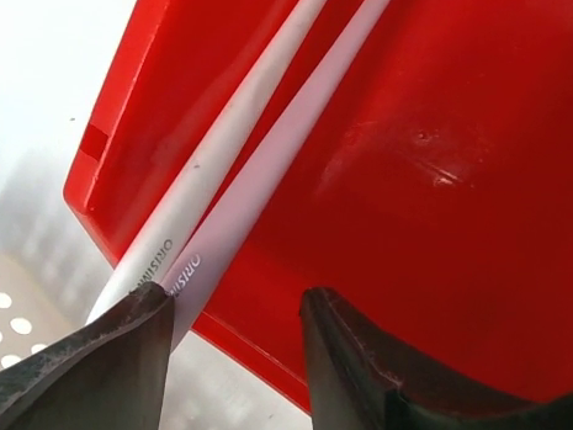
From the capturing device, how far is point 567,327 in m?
0.163

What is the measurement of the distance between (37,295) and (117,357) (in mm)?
165

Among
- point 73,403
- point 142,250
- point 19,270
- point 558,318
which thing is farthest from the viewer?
point 19,270

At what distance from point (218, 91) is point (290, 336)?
0.075m

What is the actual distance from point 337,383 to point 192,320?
0.163 feet

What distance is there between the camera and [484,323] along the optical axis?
0.170 meters

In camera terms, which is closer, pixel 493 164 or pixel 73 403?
pixel 73 403

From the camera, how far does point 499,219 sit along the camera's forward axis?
16.7cm

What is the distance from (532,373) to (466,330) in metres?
0.023

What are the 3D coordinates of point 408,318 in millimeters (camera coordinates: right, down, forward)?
(40, 34, 178)

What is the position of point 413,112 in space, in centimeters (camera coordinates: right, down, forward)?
(4.0, -3.2, 17.3)

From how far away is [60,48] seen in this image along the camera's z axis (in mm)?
221

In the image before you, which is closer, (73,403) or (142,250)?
(73,403)

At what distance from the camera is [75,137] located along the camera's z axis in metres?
0.222

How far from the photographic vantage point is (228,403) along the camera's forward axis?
20.9 cm

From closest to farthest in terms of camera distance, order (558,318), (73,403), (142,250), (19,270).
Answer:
(73,403) < (142,250) < (558,318) < (19,270)

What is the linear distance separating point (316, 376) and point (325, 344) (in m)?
0.021

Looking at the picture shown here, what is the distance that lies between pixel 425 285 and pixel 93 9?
0.168 meters

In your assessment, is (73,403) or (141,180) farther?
(141,180)

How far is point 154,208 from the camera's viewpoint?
5.98 inches

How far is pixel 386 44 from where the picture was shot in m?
0.173

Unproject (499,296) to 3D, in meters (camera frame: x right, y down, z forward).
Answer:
(0.065, 0.025, 0.168)

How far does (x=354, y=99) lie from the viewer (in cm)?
17.7
